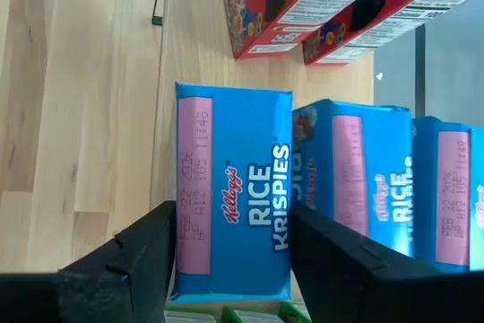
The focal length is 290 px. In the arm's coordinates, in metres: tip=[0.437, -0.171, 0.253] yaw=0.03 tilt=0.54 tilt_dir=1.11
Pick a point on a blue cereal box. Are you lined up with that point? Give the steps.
Blue cereal box: at (233, 194)
Spot straight below the gripper: (234, 211)
Offset right in the picture ~ -0.006 m
Offset up in the picture ~ 0.006 m
Picture right, in the arm's axes = (cos(yaw), sin(yaw)) = (cos(0.03), sin(0.03)) = (1.000, 0.030)
Picture up, in the arm's axes = (-sin(yaw), cos(yaw)) = (-0.030, 1.000)
Move = offset right * picture right + offset up * picture up = -0.006 * (1.000, 0.030) + 0.006 * (-0.030, 1.000) = (-0.006, 0.006) m
Goal = tip + move = (0.437, -0.171) + (-0.006, 0.006) = (0.431, -0.165) m
Length of the move = sqrt((-0.006)**2 + 0.006**2) = 0.008 m
Lined up (within 0.02 m)? 0.008 < 0.02, so yes
